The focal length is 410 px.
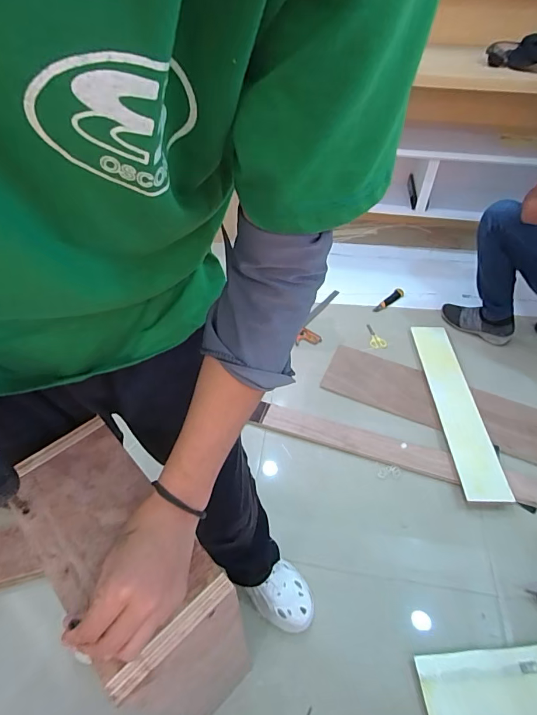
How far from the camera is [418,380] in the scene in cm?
136.5

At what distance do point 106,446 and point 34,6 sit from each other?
15.96 inches

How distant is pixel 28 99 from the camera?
164 mm

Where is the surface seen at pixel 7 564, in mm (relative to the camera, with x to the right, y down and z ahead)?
(-622, 493, 974)

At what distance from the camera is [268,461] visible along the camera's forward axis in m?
1.176

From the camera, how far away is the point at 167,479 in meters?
0.352

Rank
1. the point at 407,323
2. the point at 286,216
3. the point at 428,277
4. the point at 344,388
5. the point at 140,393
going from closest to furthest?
the point at 286,216 → the point at 140,393 → the point at 344,388 → the point at 407,323 → the point at 428,277

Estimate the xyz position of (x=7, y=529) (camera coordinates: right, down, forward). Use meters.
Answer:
(-0.668, 0.440, 1.046)

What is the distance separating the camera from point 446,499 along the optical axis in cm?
109.5

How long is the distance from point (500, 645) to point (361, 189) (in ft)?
3.381

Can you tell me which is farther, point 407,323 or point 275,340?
point 407,323

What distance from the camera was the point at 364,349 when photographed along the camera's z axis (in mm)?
1501

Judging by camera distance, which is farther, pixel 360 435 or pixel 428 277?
pixel 428 277

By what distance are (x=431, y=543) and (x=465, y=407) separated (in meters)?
0.437

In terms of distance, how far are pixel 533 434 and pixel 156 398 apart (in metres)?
1.171

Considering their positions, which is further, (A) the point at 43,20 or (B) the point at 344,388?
(B) the point at 344,388

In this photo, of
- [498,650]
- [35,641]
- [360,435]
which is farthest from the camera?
[360,435]

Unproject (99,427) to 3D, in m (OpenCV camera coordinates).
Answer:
(-0.201, 0.083, 0.485)

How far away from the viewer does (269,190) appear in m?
0.230

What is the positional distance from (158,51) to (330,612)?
1092 mm

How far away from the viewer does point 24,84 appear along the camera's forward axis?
0.521 feet

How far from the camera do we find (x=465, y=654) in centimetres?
84.5

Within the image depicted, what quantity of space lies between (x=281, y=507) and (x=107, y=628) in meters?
0.849
